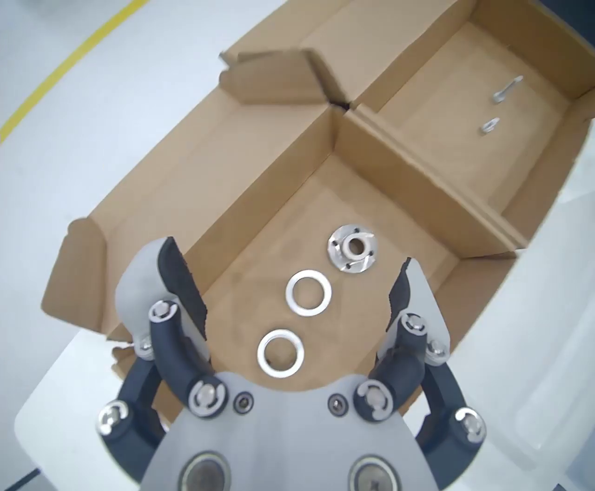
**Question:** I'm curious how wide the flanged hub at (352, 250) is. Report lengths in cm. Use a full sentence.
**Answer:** Edge to edge, the flanged hub at (352, 250) spans 5.6 cm.

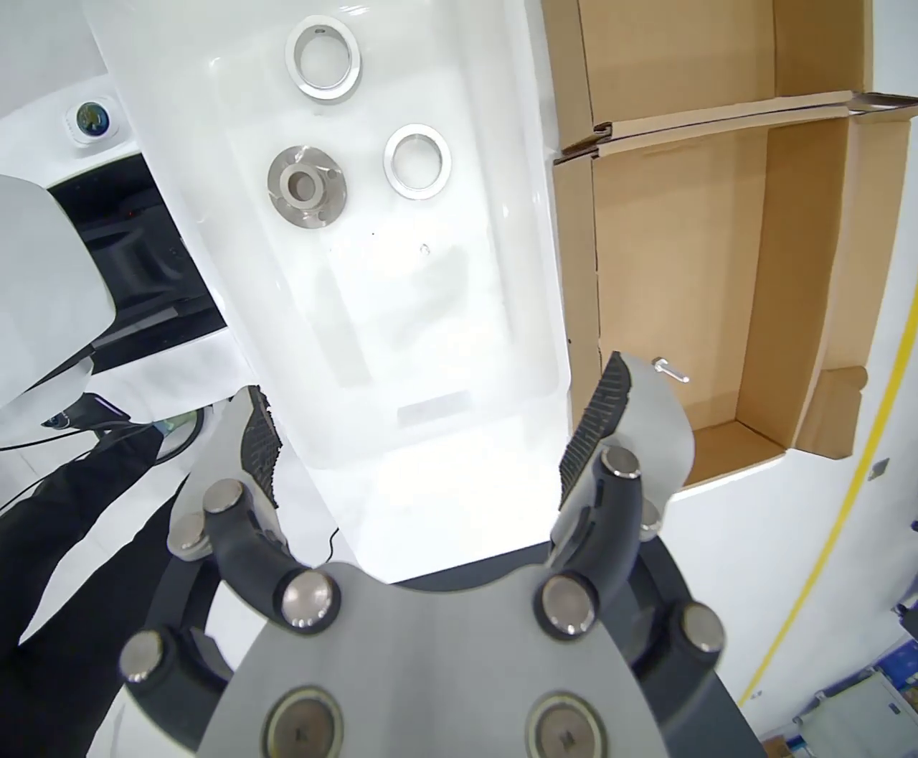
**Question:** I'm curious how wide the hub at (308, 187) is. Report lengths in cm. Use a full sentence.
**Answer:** Edge to edge, the hub at (308, 187) spans 5.6 cm.

